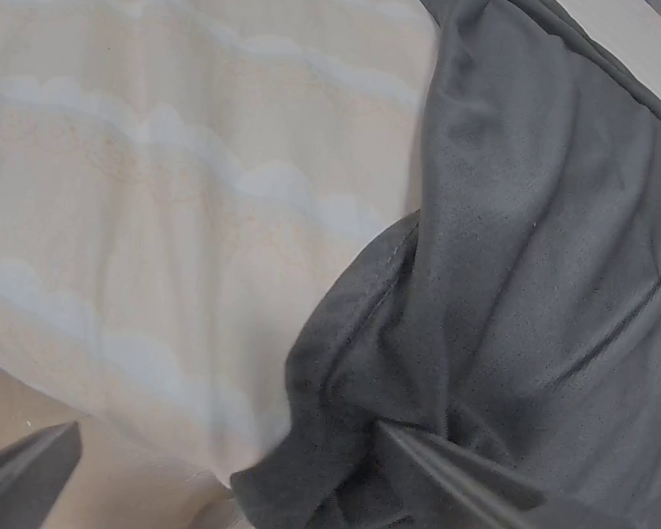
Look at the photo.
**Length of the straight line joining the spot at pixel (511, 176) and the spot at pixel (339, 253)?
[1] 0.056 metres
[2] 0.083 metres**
[2]

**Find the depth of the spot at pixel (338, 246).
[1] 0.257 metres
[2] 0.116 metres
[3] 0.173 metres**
[2]

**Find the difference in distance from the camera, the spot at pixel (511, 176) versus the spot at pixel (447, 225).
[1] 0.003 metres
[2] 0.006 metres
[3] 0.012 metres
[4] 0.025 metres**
[4]

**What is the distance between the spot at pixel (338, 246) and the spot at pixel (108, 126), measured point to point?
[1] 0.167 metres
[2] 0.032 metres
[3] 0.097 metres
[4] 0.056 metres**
[3]

